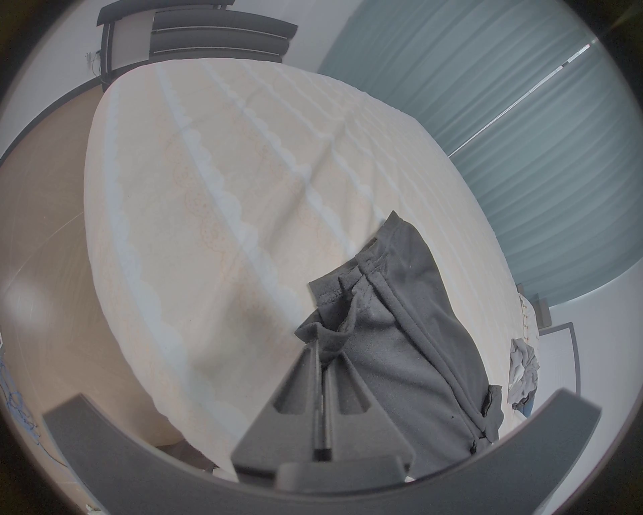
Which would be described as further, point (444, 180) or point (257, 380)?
point (444, 180)

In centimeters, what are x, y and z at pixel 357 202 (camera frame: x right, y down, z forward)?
(4.0, -6.0, 18.2)

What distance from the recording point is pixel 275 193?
0.135 metres

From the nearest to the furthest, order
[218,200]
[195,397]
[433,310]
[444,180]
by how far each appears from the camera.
[195,397] → [218,200] → [433,310] → [444,180]

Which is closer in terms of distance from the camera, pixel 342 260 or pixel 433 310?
pixel 342 260

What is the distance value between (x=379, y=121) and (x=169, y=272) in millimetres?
526

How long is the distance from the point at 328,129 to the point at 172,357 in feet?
0.963

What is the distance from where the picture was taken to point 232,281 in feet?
0.326

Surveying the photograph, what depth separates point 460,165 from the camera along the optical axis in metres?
1.045

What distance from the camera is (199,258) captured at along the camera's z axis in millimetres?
94

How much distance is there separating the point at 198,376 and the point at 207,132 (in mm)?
197

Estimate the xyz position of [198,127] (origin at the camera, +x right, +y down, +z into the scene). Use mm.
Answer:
(-118, -127, 122)

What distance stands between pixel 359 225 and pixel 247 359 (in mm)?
148

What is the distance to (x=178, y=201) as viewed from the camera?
98 millimetres

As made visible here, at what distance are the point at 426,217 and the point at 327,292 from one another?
0.795 ft

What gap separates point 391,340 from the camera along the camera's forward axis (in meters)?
0.138

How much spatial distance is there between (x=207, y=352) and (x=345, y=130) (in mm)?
321

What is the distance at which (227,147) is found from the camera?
0.129m

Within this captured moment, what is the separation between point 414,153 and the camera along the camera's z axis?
0.398 m

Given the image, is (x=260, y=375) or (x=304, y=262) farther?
(x=304, y=262)

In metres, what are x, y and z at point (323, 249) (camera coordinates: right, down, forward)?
(0.002, -0.007, 0.139)

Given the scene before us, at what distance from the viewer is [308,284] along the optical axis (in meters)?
0.122

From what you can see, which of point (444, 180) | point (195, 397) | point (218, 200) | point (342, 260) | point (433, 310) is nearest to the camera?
point (195, 397)
